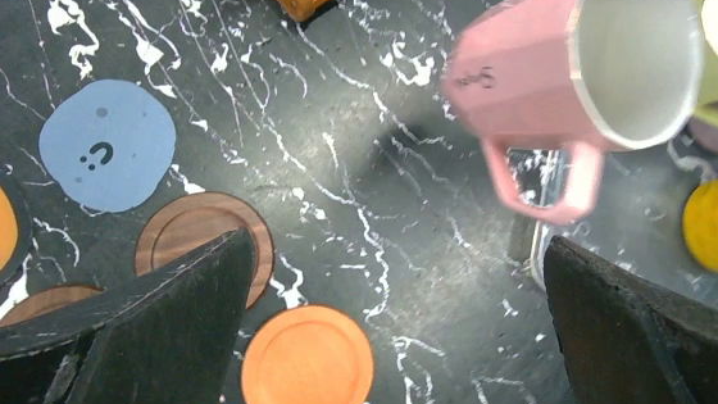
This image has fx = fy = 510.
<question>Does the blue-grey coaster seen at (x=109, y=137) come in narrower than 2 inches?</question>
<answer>No</answer>
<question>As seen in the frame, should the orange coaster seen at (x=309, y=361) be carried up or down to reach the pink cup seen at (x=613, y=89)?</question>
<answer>Up</answer>
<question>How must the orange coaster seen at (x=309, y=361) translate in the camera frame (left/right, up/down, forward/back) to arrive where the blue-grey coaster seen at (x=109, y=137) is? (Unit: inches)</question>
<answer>5.3 inches to the left, 6.0 inches up, 0.4 inches back</answer>
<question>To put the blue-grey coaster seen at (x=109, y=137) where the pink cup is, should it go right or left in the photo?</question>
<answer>Right</answer>
